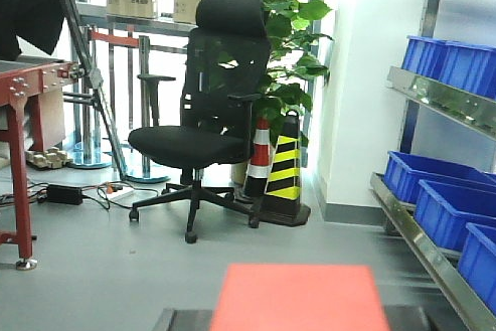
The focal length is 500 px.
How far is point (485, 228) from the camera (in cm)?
163.1
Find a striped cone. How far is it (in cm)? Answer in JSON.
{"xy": [259, 163], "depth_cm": 304.5}
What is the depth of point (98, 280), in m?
2.051
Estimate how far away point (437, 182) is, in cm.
206.9
